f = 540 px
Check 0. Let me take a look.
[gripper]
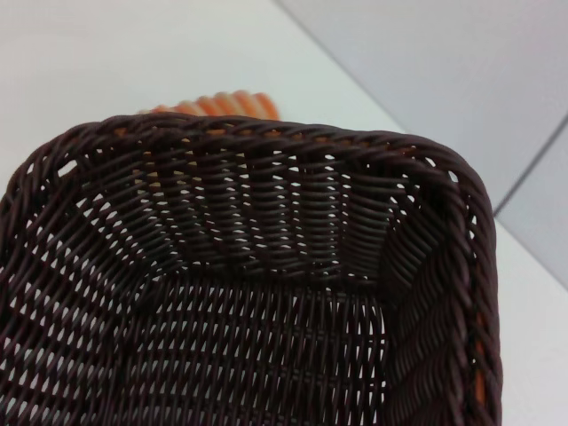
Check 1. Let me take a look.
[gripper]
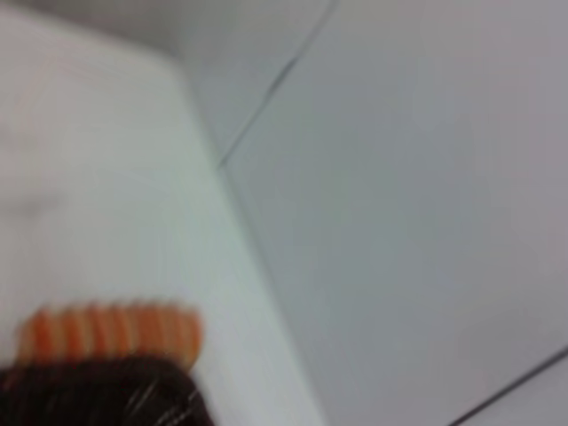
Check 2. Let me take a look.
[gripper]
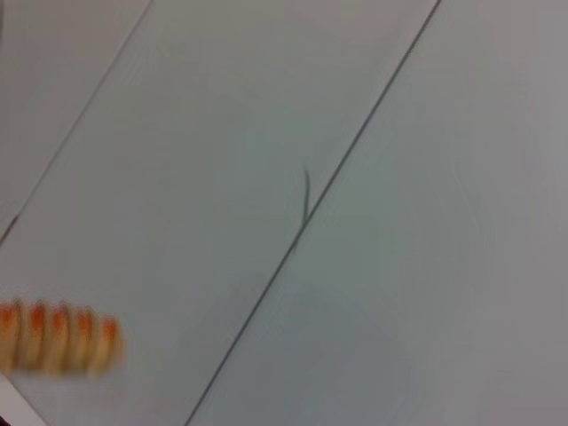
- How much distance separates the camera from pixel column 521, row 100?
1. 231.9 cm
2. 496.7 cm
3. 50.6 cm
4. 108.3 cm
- 3.
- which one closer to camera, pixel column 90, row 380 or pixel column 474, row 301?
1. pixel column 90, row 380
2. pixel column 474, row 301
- 2.
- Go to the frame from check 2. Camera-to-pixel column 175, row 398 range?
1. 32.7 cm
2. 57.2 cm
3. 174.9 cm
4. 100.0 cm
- 2.
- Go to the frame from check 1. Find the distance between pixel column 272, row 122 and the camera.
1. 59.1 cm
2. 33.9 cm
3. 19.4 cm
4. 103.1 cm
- 1.
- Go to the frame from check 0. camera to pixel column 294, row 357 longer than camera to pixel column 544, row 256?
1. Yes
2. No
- 2.
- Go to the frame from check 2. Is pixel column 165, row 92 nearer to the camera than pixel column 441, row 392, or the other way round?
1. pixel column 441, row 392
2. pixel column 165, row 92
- 1.
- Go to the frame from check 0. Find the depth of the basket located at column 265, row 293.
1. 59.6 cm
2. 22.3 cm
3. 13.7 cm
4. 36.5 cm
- 4.
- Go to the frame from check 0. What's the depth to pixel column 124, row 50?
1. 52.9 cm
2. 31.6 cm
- 1.
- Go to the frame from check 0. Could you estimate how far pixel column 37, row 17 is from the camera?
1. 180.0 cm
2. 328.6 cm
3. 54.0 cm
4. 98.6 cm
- 3.
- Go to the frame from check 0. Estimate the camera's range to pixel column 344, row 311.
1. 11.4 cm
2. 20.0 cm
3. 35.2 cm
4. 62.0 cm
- 3.
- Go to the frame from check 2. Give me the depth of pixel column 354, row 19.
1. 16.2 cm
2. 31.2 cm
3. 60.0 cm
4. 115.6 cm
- 3.
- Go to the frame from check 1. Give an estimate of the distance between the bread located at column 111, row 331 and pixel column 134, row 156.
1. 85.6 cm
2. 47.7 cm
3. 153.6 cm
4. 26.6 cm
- 4.
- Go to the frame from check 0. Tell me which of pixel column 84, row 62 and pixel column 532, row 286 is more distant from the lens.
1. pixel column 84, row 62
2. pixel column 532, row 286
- 1.
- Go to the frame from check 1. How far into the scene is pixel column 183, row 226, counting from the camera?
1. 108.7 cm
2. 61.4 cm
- 2.
